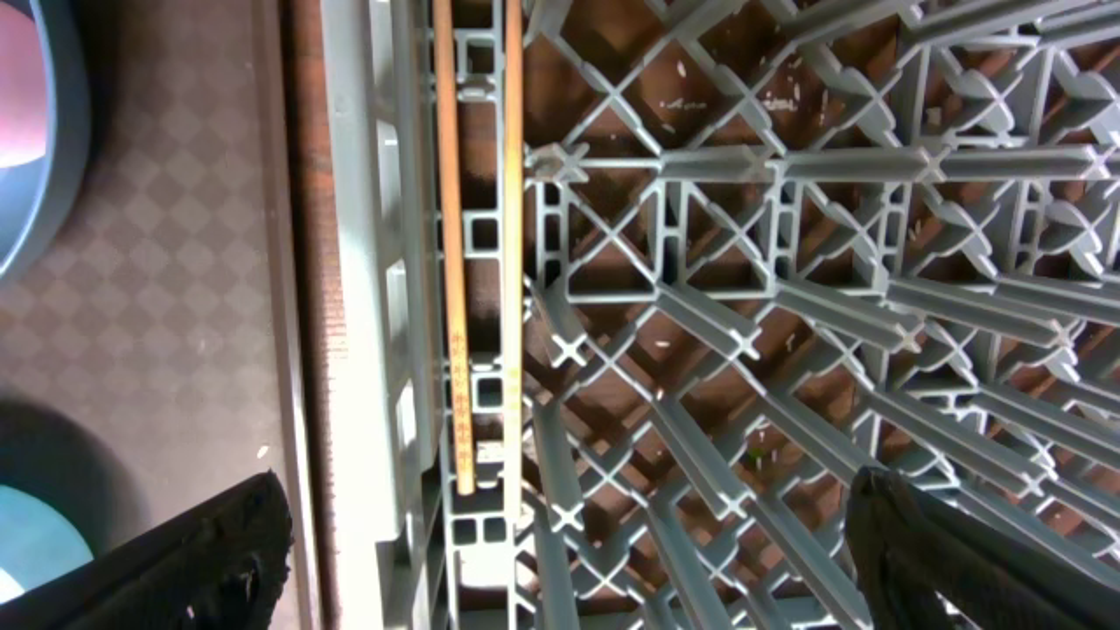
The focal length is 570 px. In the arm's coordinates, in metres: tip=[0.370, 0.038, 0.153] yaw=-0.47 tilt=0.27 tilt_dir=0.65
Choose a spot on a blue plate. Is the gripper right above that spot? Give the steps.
Blue plate: pixel (41, 184)
Where the gripper would land: (515, 336)
Error right in the picture ≈ -0.148 m
Error up in the picture ≈ 0.057 m
Picture right, in the arm's axes = (cos(yaw), sin(yaw)) = (cos(-0.47), sin(-0.47)) = (0.892, -0.453)
Picture up, in the arm's axes = (-sin(yaw), cos(yaw)) = (0.453, 0.892)
Move = error right * picture right + error up * picture up = -0.148 * (0.892, -0.453) + 0.057 * (0.453, 0.892) = (-0.106, 0.118) m
New position = tip + move = (0.370, 0.038) + (-0.106, 0.118) = (0.264, 0.156) m
Length of the move = sqrt((-0.106)^2 + 0.118^2) = 0.159 m
Lined up (within 0.02 m)? 0.159 >= 0.02, so no
